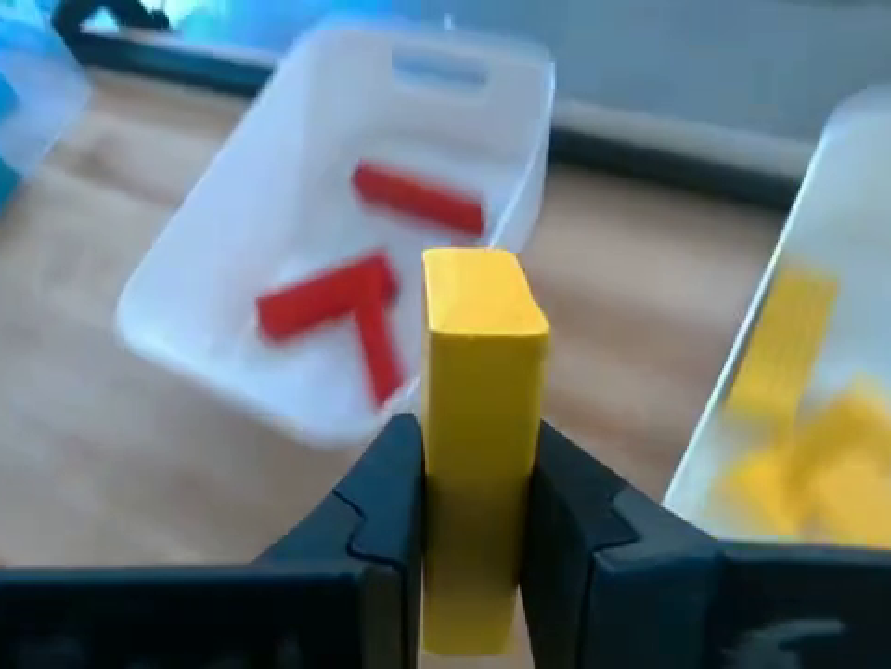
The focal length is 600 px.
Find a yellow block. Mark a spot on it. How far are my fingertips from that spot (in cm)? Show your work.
Where the fingertips would meet: at (460, 440), depth ≈ 10.9 cm
Yellow block: at (489, 324), depth ≈ 7.5 cm
Forward = object depth − fingertip depth = 7.5 − 10.9 = -3.4 cm
Right of the fingertips ≈ 0.0 cm
Down from the fingertips ≈ -2.0 cm
Total distance = √(forward² + right² + down²) = √((-3.4)² + 0.0² + (-2.0)²) = 3.9 cm
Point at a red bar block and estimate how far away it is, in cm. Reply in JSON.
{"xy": [394, 188], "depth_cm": 33.6}
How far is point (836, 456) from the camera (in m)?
0.23
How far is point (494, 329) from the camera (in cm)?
7.4
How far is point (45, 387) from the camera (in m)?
0.36
